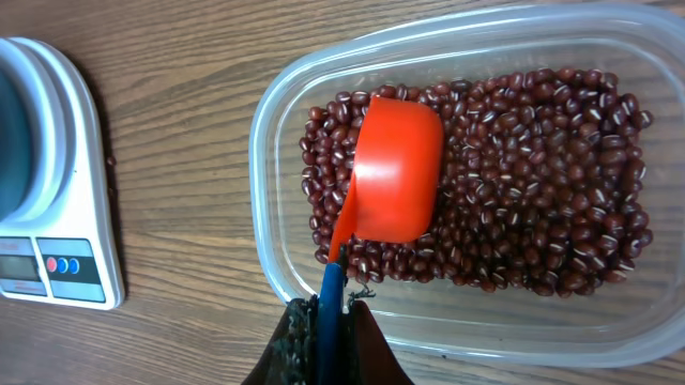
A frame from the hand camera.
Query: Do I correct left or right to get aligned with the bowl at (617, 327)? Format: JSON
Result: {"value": "right"}
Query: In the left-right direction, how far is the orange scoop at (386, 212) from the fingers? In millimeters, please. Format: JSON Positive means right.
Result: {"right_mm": 19}
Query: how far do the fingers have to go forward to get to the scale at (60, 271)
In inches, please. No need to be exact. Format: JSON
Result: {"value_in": 6}
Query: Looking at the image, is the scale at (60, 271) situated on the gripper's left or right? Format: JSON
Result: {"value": "left"}
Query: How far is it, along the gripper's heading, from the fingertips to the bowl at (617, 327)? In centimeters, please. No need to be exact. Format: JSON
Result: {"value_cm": 6}
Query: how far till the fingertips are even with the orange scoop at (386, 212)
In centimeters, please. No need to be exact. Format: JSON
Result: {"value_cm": 5}
